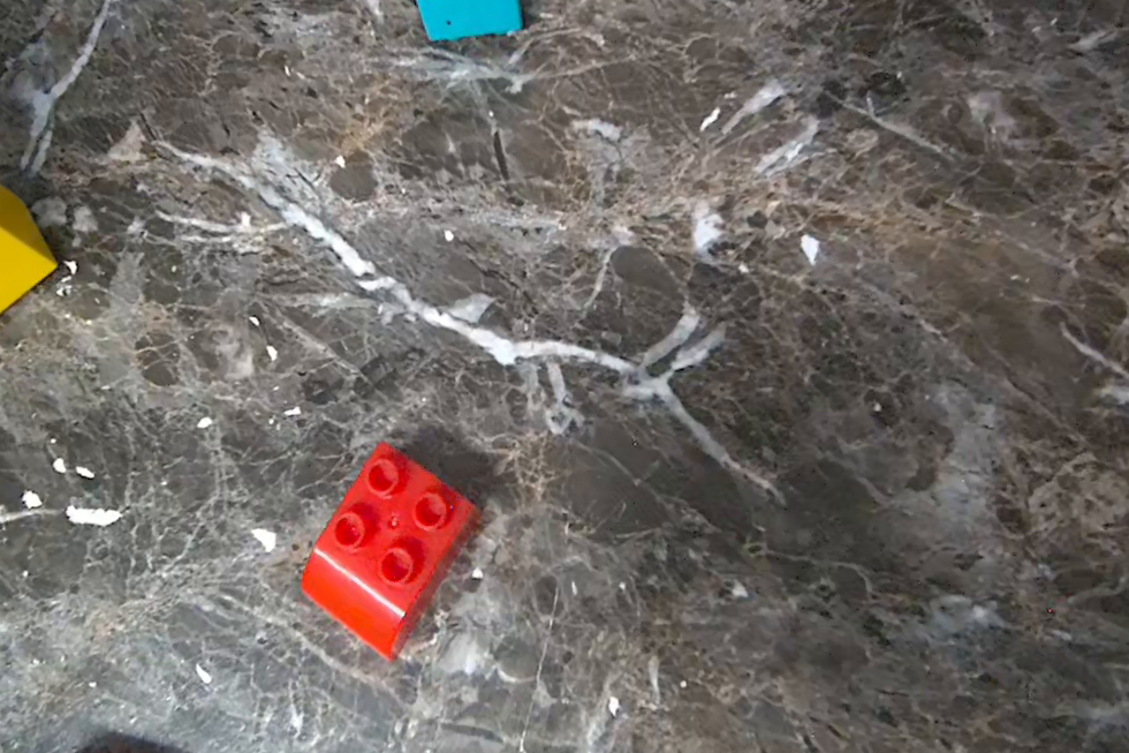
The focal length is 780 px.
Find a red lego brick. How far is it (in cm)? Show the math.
Pixel: (399, 528)
Endpoints: (341, 622), (432, 475)
Apparent size = sqrt((432 - 341)^2 + (622 - 475)^2) = 173 px
Physical size: about 4.6 cm
Distance = focal length * physical size / apparent size = 780 * 4.6 / 173 = 20.7 cm
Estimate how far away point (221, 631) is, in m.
0.232
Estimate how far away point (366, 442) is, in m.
0.239
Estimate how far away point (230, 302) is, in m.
0.255
